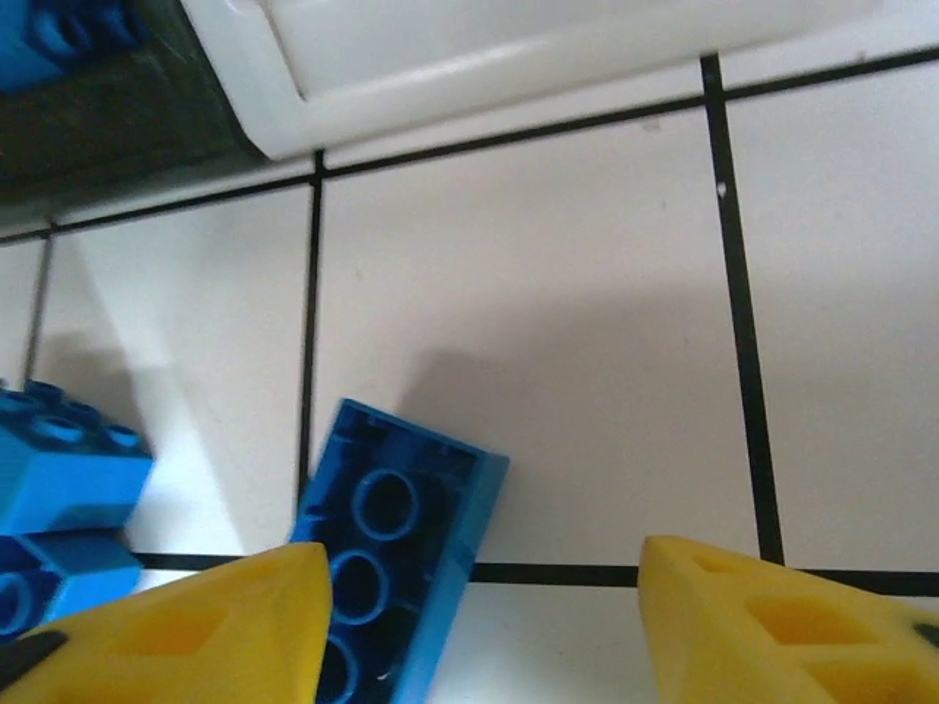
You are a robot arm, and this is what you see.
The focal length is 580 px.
Question: A curtain is lowered over the photo from its top edge. Which of the blue lego located at (389, 536) or the tiles located at (587, 368) gets covered first?
Answer: the tiles

Question: In Hebrew reading order, which of the tiles located at (587, 368) or the blue lego located at (389, 536) would be read first?
Answer: the tiles

Question: If you trim the photo inward from its right edge, which gets cut off first, the tiles located at (587, 368) or the blue lego located at (389, 536)?
Answer: the tiles

